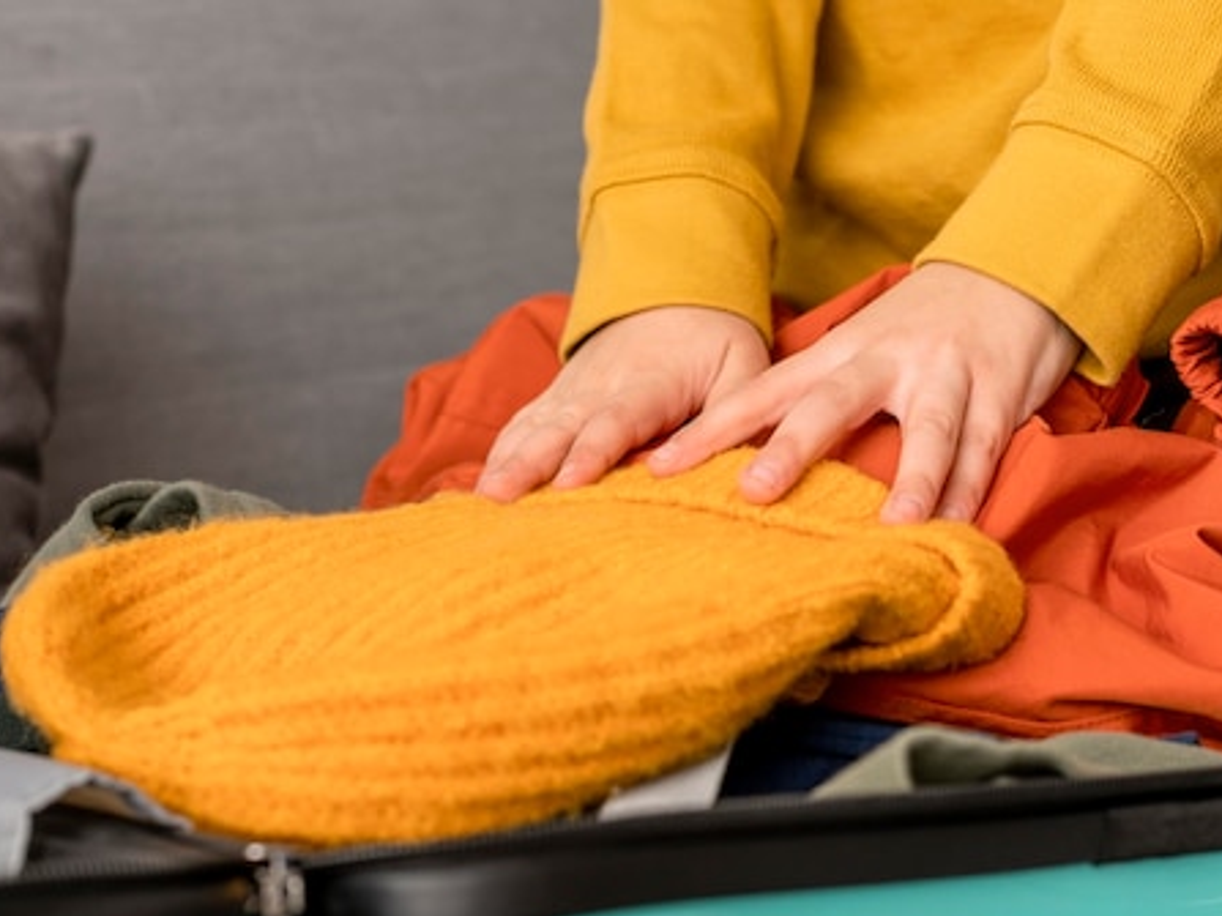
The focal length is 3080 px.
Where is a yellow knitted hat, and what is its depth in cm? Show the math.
Position in the image: (477, 649)
Endpoints: (17, 706), (1018, 583)
Size in pixels = √((1018 - 17)² + (706 - 583)²) = 1009 px
Actual size ≈ 25.0 cm
Depth = focal length · actual size / size in pixels = 3080 · 25.0 / 1009 = 76.3 cm
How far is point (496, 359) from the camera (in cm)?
110.4
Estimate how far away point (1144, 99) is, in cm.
94.3
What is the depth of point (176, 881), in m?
0.665
